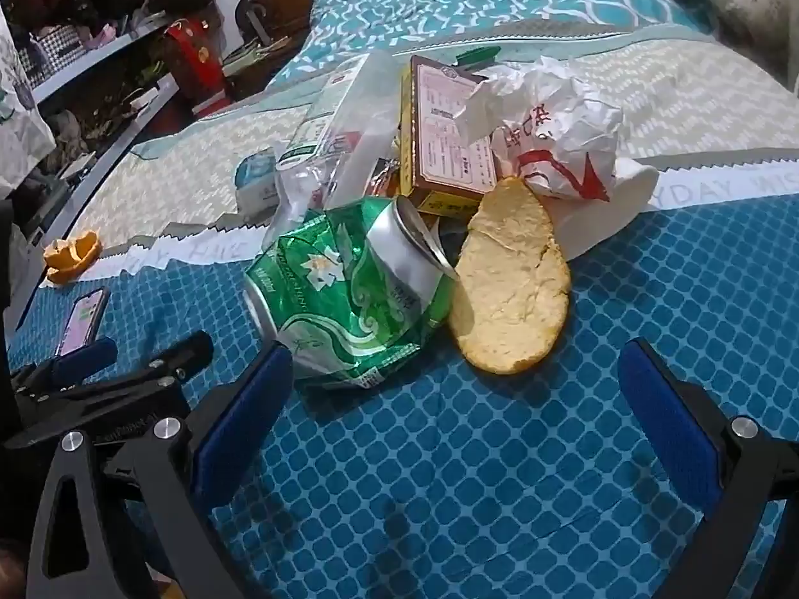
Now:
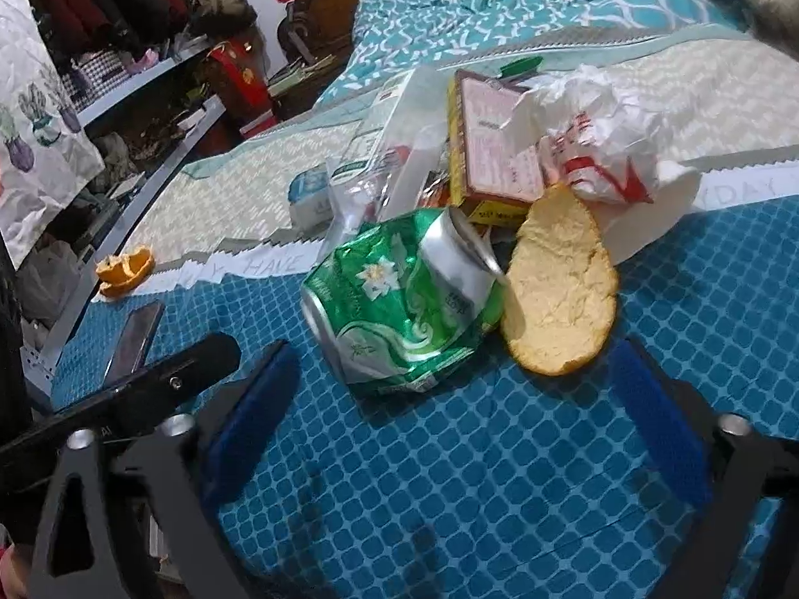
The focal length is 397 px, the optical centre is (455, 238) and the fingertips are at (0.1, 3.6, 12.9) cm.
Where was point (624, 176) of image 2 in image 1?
[582, 172]
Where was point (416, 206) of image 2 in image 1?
[363, 195]
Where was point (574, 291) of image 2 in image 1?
[524, 287]
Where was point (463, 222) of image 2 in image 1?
[412, 213]
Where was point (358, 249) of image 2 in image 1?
[303, 237]
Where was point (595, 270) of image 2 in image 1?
[547, 267]
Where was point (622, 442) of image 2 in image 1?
[574, 442]
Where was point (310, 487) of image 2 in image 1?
[257, 486]
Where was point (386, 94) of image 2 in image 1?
[338, 78]
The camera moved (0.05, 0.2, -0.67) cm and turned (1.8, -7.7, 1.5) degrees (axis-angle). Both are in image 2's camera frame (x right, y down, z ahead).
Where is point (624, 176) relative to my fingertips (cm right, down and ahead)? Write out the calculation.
Same point in image 1: (582, 172)
Lens distortion: too large to triangulate
Depth by eye ≈ 16.6 cm
Right of the camera ≈ 7.7 cm
Down from the camera ≈ -2.8 cm
Offset = (right, down, depth) - fingertips = (7.7, -2.8, 16.6) - (0.1, 3.6, 12.9) = (7.6, -6.4, 3.7) cm
Is that point where the fingertips would close? no
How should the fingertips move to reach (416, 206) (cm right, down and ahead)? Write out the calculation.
Same point in image 1: (363, 195)
Lens distortion: small
Corrected for the turn = (363, 195) rotated by (-1.8, 7.7, -1.5) degrees = (417, 210)
Disparity in y = 210 - 206 = 4 px, too small to triangulate
Depth by eye ≈ 27.5 cm
Right of the camera = (x - centre x) · depth / focal length = (416 - 455) · 27.5 / 397 = -2.7 cm
Down from the camera = (y - centre y) · depth / focal length = (206 - 238) · 27.5 / 397 = -2.2 cm
Offset = (right, down, depth) - fingertips = (-2.7, -2.2, 27.5) - (0.1, 3.6, 12.9) = (-2.8, -5.8, 14.6) cm
Is that point where the fingertips would close? no
